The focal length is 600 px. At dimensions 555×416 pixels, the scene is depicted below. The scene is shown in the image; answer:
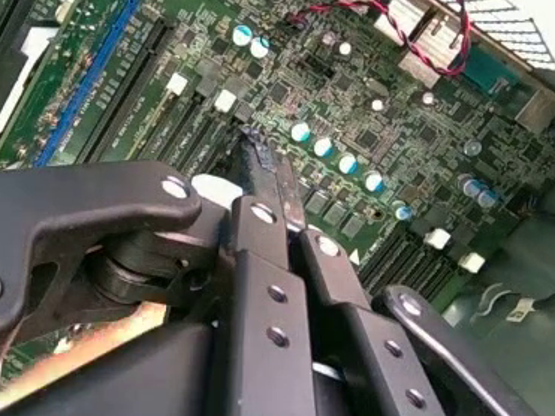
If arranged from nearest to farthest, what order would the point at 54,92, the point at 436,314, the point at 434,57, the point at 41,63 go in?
the point at 436,314
the point at 41,63
the point at 434,57
the point at 54,92

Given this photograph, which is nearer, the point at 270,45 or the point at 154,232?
the point at 154,232

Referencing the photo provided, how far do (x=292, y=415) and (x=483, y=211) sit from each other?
24.1 cm

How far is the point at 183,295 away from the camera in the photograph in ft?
0.383

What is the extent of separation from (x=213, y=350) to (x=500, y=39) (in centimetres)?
19.0

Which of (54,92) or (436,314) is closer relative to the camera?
(436,314)

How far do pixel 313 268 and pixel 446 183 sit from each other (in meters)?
0.182

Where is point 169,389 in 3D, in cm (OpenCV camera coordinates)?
(-1.4, 2.3, 7.5)

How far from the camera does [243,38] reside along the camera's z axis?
257 mm

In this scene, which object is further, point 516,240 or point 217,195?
point 516,240

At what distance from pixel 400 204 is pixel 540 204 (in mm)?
65

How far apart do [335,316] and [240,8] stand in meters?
0.190

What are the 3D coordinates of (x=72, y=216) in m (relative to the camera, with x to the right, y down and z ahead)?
(-0.032, 0.001, 0.090)

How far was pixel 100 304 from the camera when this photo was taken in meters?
0.110

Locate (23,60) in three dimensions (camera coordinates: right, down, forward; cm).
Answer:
(-8.8, -5.1, 19.8)

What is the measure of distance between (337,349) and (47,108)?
0.209m

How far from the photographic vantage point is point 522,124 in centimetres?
25.6

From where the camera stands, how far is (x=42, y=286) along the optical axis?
9.5 cm

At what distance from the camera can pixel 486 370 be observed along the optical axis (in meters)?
0.118

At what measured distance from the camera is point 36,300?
0.311 feet

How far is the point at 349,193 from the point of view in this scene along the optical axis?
28.6 cm

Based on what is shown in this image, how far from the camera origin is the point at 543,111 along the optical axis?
0.254 meters

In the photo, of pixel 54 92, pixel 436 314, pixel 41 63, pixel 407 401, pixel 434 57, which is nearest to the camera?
pixel 407 401
